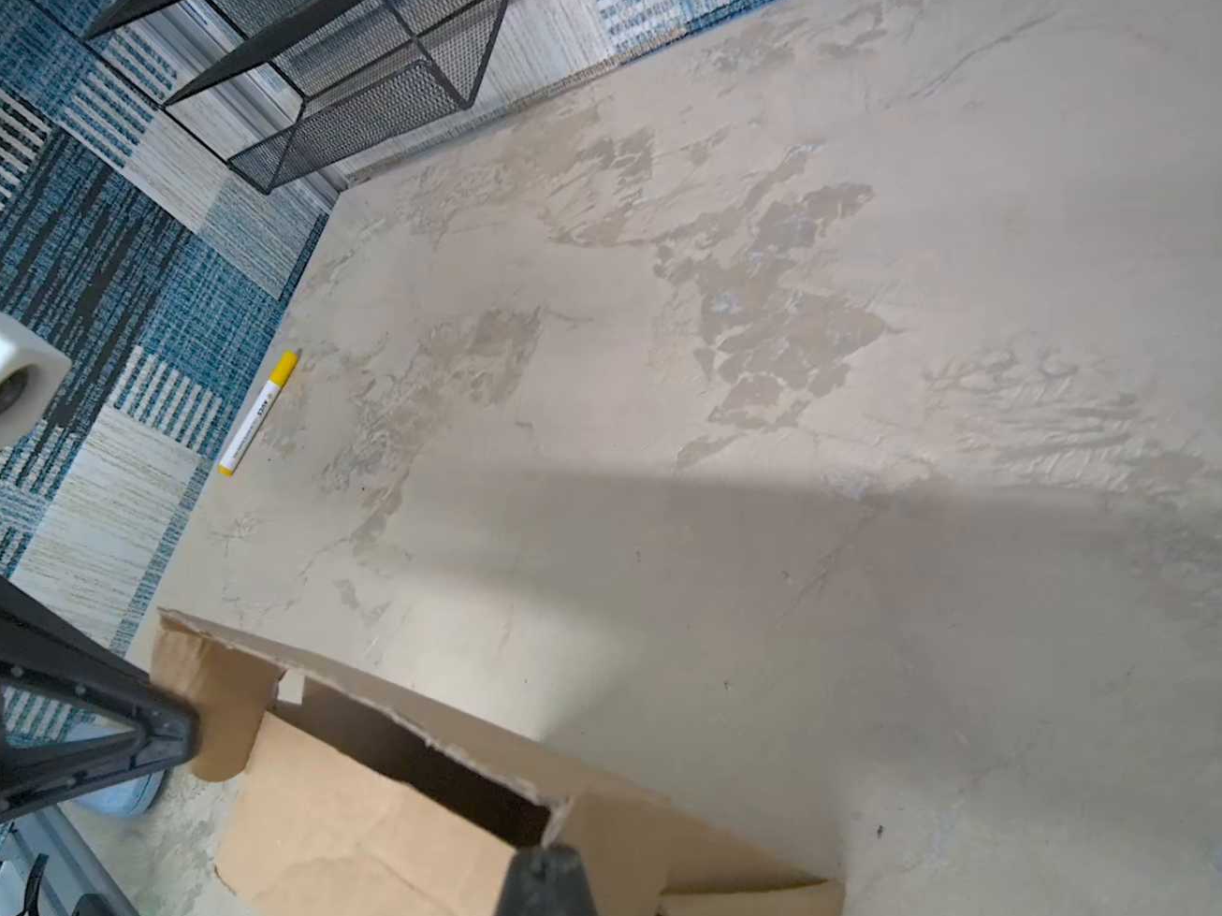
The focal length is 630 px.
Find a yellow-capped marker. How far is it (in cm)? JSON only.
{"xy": [285, 363], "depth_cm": 67.3}
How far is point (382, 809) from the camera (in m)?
0.171
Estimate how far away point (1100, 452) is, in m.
0.241
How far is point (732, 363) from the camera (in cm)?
35.3
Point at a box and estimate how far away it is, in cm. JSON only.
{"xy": [392, 795], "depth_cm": 17.0}
